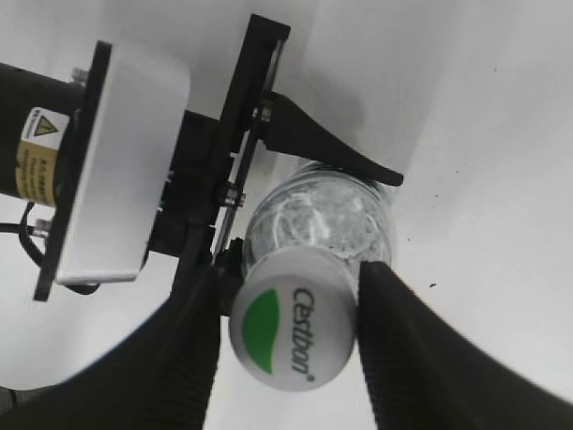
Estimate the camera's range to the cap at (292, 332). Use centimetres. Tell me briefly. Roughly 10.8 cm from the viewpoint.
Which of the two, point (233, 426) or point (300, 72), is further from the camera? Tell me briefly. Point (233, 426), by depth.
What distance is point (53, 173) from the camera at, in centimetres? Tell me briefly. Looks like 18.2 cm.
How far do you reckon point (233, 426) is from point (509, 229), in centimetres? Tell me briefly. 23.2 cm or so.
